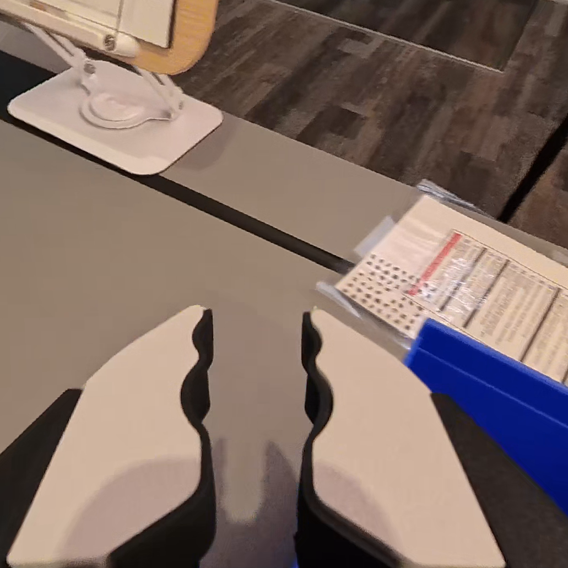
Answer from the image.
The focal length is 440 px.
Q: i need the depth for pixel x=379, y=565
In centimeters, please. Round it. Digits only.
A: 6
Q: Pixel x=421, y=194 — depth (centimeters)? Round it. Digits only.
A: 56
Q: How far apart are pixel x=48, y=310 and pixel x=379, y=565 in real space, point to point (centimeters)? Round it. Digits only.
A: 39
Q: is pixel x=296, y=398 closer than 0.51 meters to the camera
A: Yes
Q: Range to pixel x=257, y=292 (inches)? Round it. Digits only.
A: 17
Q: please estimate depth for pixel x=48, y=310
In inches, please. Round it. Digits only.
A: 15
